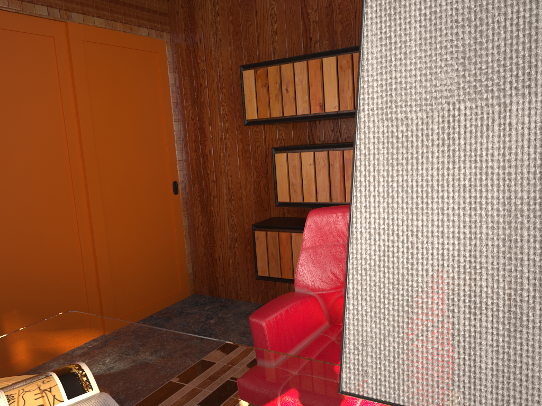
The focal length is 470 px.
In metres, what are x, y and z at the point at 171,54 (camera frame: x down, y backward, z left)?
(-1.17, -3.71, 0.79)

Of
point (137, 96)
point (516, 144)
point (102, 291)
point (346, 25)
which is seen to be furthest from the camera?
point (137, 96)

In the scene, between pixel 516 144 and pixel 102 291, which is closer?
pixel 516 144

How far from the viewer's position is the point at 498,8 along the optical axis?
10.1 inches

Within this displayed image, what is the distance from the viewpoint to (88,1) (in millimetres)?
3029

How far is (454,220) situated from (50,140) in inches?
118

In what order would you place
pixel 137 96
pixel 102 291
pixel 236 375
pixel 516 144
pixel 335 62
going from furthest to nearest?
pixel 137 96, pixel 102 291, pixel 335 62, pixel 236 375, pixel 516 144

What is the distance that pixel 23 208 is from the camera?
2730 mm

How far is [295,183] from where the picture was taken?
296 centimetres

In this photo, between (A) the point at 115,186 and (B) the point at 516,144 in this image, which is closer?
(B) the point at 516,144

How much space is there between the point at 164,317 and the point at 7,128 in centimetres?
167

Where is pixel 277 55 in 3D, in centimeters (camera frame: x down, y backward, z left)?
(-102, -324, -5)

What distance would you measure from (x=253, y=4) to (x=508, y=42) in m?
3.29

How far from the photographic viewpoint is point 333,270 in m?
1.96

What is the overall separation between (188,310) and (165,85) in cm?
175

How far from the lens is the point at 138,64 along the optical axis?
3432 millimetres

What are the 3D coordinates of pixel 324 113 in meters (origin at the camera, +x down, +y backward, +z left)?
(-0.53, -2.81, -0.32)

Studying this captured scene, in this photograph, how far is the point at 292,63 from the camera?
112 inches

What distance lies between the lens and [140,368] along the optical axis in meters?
1.35

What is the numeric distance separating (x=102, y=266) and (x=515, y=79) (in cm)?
321

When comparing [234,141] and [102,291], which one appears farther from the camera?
[234,141]

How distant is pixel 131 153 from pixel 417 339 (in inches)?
130

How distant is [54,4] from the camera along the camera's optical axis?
2824mm
